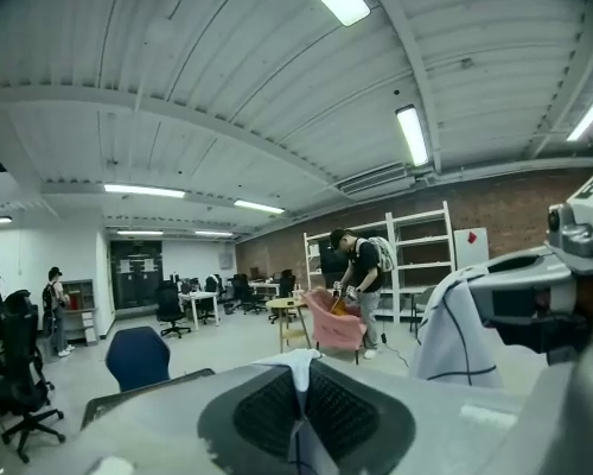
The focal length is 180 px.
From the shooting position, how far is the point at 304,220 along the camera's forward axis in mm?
4862

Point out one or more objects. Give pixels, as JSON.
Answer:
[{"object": "cloth", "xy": [298, 368]}]

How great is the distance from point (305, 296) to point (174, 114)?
2.298 m

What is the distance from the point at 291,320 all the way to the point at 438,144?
401.3 cm

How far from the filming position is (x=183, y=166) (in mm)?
2428

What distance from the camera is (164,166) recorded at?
229.2cm

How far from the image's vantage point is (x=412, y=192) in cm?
317.1

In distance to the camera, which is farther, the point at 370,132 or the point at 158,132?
the point at 370,132

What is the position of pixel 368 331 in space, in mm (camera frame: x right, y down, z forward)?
(865, 1104, 1849)

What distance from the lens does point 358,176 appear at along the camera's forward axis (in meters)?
3.154

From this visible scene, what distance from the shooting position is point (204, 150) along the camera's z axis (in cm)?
221.0

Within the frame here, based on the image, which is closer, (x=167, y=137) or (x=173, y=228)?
(x=167, y=137)

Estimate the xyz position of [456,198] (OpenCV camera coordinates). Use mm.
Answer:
(2875, -798, 2624)

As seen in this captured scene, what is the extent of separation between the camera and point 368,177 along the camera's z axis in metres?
3.066

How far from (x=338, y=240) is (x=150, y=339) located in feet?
6.410

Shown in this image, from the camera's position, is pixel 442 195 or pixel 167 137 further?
pixel 442 195

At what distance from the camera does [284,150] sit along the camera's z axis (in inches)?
96.46

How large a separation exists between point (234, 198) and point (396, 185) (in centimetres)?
334.3
